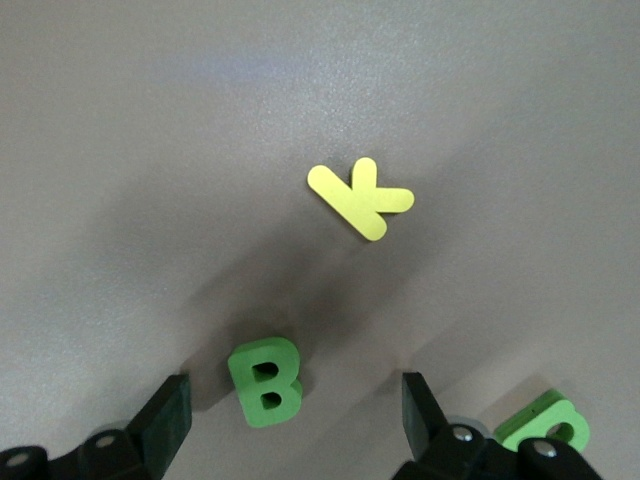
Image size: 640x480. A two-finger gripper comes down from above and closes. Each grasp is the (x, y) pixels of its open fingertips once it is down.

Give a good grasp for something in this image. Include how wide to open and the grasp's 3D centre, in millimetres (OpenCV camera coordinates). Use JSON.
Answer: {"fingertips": [[316, 234], [404, 141]], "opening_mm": 44, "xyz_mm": [13, -18, 135]}

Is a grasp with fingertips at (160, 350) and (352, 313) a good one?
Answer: No

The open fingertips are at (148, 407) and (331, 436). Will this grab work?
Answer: No

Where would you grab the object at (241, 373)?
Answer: [[210, 394], [331, 364]]

